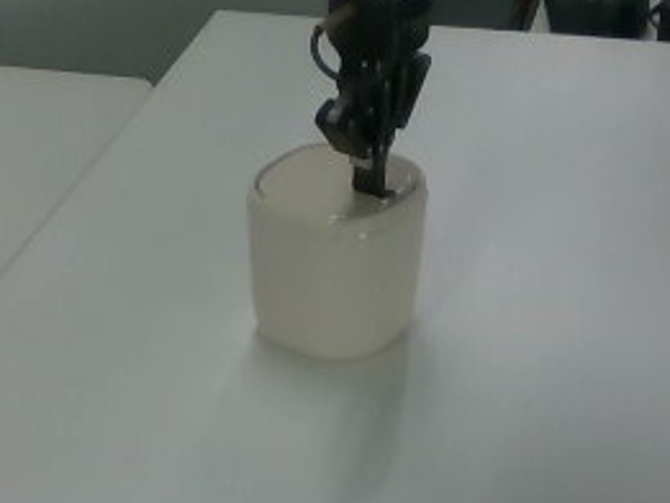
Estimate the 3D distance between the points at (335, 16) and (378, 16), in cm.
3.6
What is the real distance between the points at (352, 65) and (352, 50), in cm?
1.2
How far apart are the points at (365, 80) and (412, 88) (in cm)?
8.0
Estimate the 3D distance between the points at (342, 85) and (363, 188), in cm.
10.1
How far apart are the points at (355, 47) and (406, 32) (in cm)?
3.7
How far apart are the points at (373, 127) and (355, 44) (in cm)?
7.7
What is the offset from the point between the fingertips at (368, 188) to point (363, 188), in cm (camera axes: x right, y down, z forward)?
-0.6, 0.2, -1.4
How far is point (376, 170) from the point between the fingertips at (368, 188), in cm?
2.7
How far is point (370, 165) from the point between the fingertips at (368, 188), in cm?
3.0
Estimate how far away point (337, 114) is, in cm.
113.8
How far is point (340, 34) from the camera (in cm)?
112.3
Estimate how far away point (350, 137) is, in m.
1.15
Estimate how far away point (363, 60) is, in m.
1.12
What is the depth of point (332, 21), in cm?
112.6
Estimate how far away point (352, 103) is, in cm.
115.8
